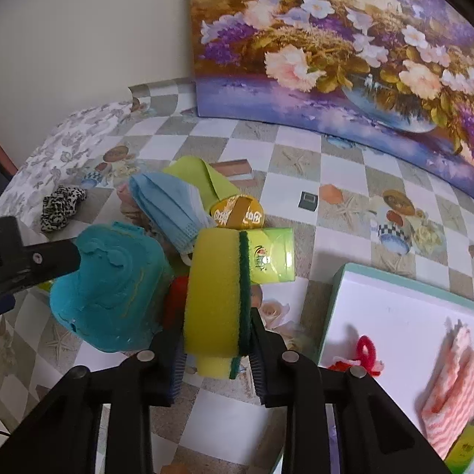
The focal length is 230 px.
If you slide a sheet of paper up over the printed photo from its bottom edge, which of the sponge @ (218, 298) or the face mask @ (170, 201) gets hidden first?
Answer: the sponge
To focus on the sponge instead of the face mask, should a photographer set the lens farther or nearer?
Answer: nearer
